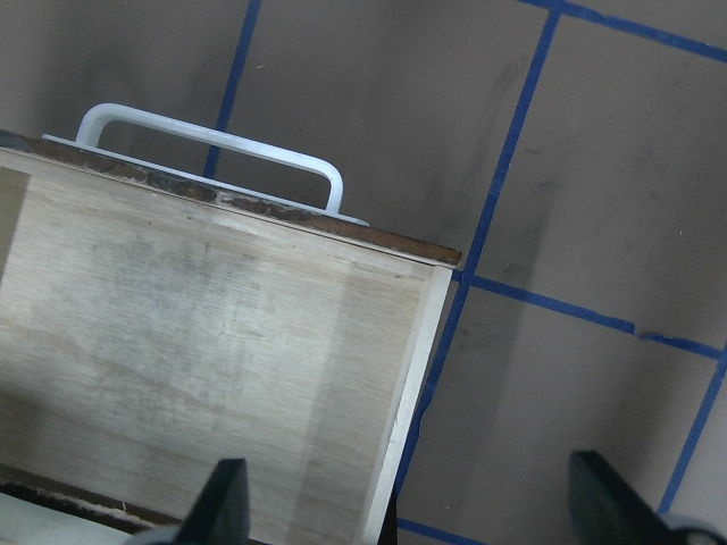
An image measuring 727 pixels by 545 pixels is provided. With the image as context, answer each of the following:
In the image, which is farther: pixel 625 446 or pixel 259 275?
pixel 625 446

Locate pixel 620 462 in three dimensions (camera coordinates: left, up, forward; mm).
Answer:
(-228, -176, 475)

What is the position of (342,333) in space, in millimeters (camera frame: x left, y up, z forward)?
(19, -44, 358)

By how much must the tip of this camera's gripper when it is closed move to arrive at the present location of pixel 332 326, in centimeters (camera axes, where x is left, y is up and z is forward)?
(3.7, 2.1, 19.9)

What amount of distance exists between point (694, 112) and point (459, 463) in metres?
0.366

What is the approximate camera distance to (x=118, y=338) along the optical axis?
0.362 m

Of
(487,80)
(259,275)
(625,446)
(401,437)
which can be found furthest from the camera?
(625,446)

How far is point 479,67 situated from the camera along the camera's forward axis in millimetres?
442

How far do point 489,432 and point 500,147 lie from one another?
0.835 ft

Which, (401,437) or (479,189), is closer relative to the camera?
(401,437)

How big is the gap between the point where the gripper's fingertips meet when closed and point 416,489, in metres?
0.360

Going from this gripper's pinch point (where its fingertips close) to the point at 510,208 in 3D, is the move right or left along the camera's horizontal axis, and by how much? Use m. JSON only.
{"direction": "right", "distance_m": 0.111}

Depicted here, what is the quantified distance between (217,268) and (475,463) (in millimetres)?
296

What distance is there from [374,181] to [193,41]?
19.6 cm

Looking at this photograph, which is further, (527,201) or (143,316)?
(527,201)

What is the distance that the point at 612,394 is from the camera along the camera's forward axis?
0.468 m

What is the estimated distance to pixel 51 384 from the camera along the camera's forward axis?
1.193 feet

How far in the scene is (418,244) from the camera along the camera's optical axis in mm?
294

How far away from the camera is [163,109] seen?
459 mm

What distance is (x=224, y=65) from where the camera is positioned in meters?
0.452

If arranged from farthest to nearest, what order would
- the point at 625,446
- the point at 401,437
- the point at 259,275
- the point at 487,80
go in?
1. the point at 625,446
2. the point at 487,80
3. the point at 259,275
4. the point at 401,437

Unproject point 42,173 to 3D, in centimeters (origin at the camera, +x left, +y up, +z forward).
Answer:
(19.6, 5.8, 31.3)

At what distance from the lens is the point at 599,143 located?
44.5cm

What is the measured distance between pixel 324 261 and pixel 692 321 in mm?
333

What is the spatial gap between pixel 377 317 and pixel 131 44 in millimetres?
326

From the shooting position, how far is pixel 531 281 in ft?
1.511

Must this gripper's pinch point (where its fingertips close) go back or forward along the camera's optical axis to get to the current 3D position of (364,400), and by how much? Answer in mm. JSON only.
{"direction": "forward", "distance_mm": 199}
